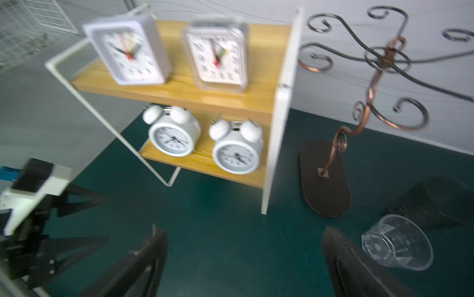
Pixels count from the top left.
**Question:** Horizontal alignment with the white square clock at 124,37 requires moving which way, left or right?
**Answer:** left

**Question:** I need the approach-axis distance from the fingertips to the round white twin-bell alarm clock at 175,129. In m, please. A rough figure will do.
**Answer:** 0.22 m

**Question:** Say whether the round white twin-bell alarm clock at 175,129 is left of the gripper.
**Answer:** yep

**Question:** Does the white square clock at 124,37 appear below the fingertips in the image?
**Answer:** nope

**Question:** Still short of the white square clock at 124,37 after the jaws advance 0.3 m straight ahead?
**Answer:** nope

